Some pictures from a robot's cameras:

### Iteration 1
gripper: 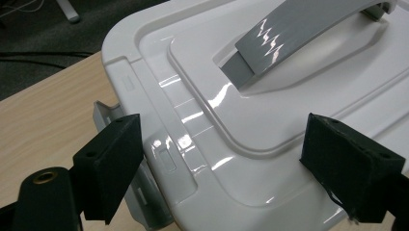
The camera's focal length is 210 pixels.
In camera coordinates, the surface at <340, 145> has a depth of 7.6 cm.

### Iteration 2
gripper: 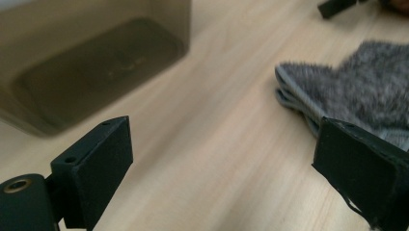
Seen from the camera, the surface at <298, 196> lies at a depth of 16.7 cm.
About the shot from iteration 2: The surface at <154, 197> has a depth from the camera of 16.9 cm.
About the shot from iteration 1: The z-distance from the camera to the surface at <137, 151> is 9.3 cm.
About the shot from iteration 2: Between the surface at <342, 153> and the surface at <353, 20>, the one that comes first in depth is the surface at <342, 153>.
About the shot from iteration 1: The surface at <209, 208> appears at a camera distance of 8.7 cm.
